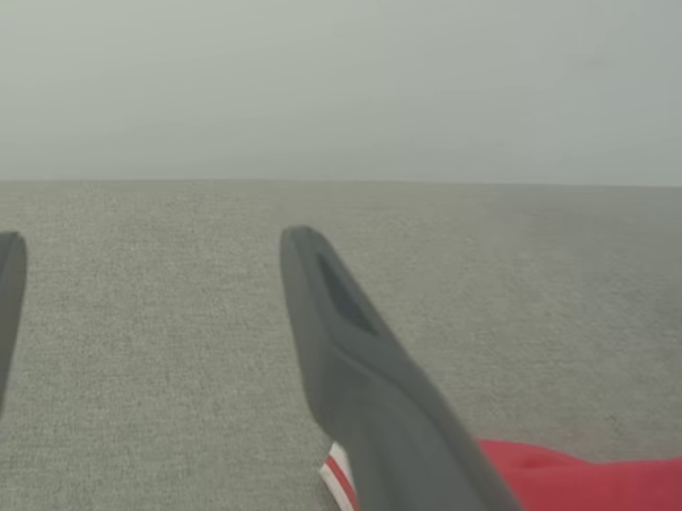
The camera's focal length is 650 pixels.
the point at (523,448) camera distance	12 inches.
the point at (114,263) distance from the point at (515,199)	13 inches.
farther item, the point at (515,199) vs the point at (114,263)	The point at (515,199).
